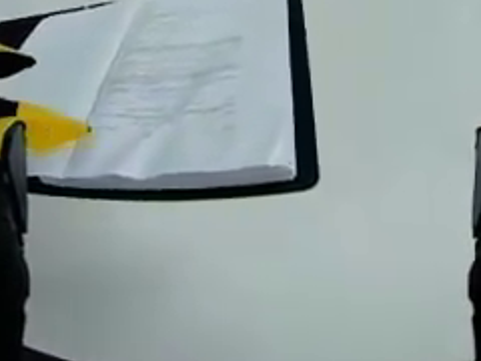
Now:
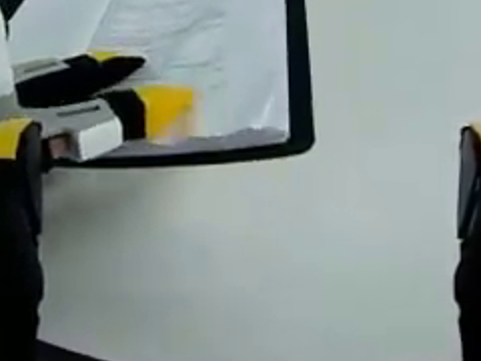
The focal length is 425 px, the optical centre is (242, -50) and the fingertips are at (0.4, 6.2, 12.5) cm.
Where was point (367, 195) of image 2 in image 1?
[369, 224]
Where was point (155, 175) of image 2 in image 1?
[168, 208]
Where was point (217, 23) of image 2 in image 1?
[227, 74]
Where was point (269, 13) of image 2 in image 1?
[274, 60]
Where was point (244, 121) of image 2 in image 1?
[254, 159]
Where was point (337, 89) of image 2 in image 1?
[343, 130]
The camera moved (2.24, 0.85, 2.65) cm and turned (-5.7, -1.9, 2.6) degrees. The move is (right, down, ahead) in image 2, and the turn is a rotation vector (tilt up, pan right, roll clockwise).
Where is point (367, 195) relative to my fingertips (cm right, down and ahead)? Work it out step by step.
Same point in image 1: (369, 224)
Lens distortion: too large to triangulate
Depth by eye ≈ 19.2 cm
Right of the camera ≈ 6.7 cm
Down from the camera ≈ 13.1 cm
Offset = (right, down, depth) - fingertips = (6.7, 13.1, 19.2) - (0.4, 6.2, 12.5) = (6.3, 6.9, 6.7) cm
Would closing now pinch that exact spot? no
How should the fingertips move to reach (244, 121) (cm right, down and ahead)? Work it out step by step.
Same point in image 1: (254, 159)
Lens distortion: too large to triangulate
Depth by eye ≈ 24.7 cm
Right of the camera ≈ 0.1 cm
Down from the camera ≈ 10.6 cm
Offset = (right, down, depth) - fingertips = (0.1, 10.6, 24.7) - (0.4, 6.2, 12.5) = (-0.3, 4.4, 12.2) cm
Would closing now pinch that exact spot? no
